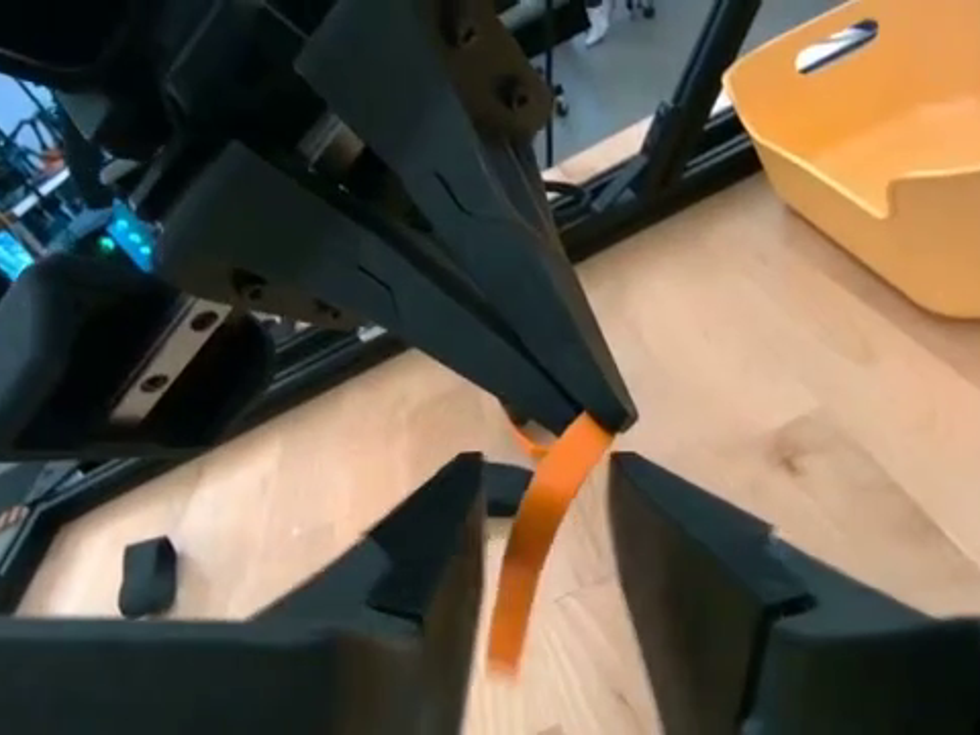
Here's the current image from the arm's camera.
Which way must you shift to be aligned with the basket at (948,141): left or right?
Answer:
right
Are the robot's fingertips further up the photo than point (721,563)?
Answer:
yes
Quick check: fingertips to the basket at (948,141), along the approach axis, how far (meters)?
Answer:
0.276 meters
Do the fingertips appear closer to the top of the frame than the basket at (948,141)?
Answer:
no
